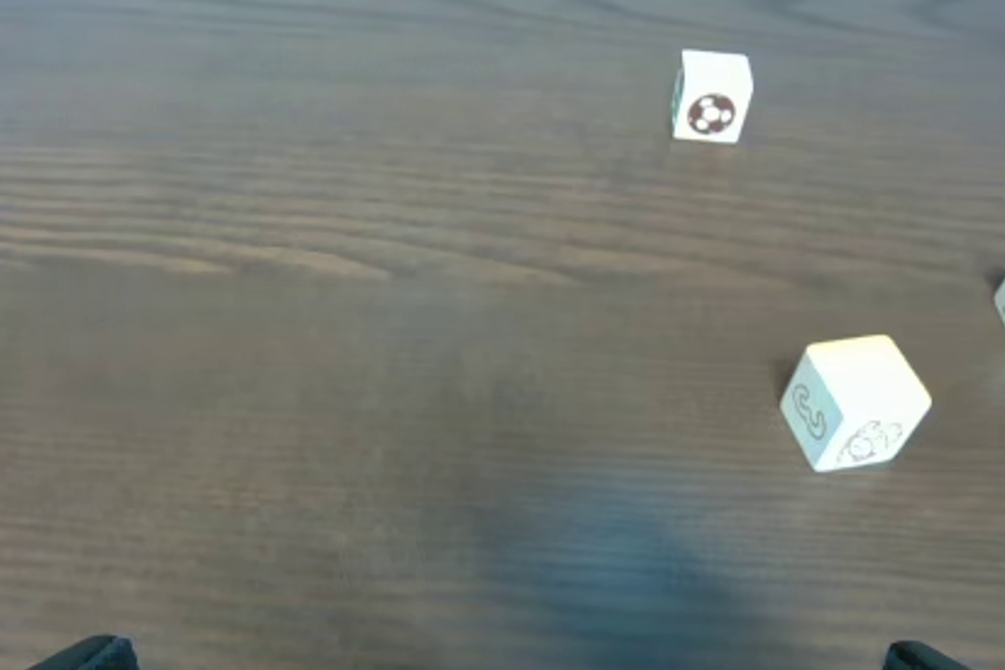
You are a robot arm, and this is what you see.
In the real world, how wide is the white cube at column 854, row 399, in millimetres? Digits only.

40

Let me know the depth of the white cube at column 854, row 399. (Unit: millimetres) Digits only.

239

